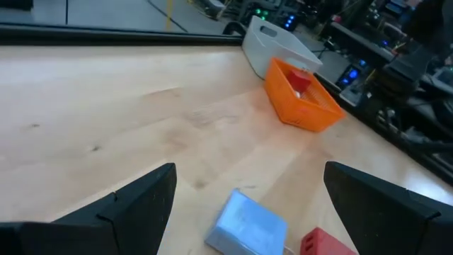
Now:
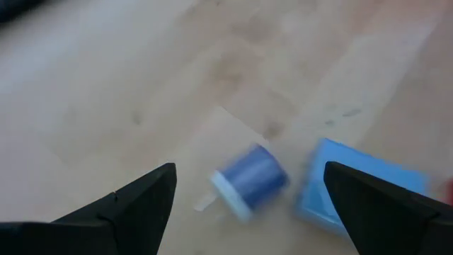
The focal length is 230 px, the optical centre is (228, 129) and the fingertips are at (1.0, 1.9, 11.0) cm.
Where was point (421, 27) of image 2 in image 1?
[293, 151]
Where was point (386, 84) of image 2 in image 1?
[273, 175]
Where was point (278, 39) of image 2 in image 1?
[213, 131]
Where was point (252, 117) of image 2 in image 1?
[186, 172]
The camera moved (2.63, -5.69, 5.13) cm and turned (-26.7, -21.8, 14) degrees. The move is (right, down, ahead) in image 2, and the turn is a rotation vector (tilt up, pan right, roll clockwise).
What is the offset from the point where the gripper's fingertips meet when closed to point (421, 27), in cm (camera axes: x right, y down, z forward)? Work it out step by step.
Match in image 1: (293, 151)
Lens distortion: small
With the camera's turn undone = (293, 151) rotated by (26.7, 21.8, -14) degrees = (408, -5)
Disparity in y = -5 - 27 = -32 px
Pixels from centre = -5 - 129 = -134 px
Depth = (focal length × move down - pixels from centre × move ahead) / disparity = (230 × (-5.69) - (-134) × 5.13) / (-32) = (-1308.7 - (-687.42)) / (-32) = -621.28 / (-32) = 19.4 cm
Right of the camera ≈ 16.5 cm
Down from the camera ≈ -8.8 cm
Offset = (right, down, depth) - fingertips = (16.5, -8.8, 19.4) - (1.0, 1.9, 11.0) = (15.5, -10.7, 8.4) cm
Is that point where the fingertips would close? no
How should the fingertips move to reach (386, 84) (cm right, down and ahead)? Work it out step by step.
Match in image 1: (273, 175)
Lens distortion: small
With the camera's turn undone = (273, 175) rotated by (26.7, 21.8, -14) degrees = (378, 36)
Disparity in y = 36 - 84 = -48 px
Pixels from centre = 36 - 129 = -93 px
Depth = (focal length × move down - pixels from centre × move ahead) / disparity = (230 × (-5.69) - (-93) × 5.13) / (-48) = (-1308.7 - (-477.09)) / (-48) = -831.61 / (-48) = 17.3 cm
Right of the camera ≈ 12.0 cm
Down from the camera ≈ -3.5 cm
Offset = (right, down, depth) - fingertips = (12.0, -3.5, 17.3) - (1.0, 1.9, 11.0) = (11.0, -5.4, 6.3) cm
Is that point where the fingertips would close? no
